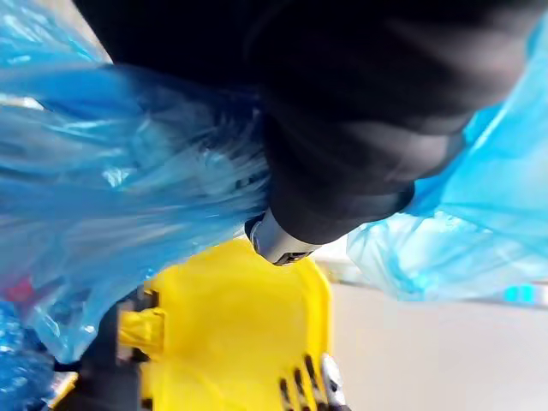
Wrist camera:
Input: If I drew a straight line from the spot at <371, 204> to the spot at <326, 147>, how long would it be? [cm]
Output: The estimated distance from the spot at <326, 147> to the spot at <371, 204> is 3cm.
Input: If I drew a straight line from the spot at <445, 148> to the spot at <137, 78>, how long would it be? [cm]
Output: The estimated distance from the spot at <137, 78> to the spot at <445, 148> is 10cm.
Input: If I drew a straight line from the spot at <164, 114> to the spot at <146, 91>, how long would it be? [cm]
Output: The estimated distance from the spot at <146, 91> to the spot at <164, 114> is 1cm.
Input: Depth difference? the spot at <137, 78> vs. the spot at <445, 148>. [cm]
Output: From the camera, the spot at <137, 78> is more distant than the spot at <445, 148> by 2cm.
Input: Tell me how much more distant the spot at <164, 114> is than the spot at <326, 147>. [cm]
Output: The extra depth of the spot at <164, 114> over the spot at <326, 147> is 3cm.
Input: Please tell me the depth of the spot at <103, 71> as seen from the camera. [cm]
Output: Looking through the camera, the spot at <103, 71> is about 9cm away.
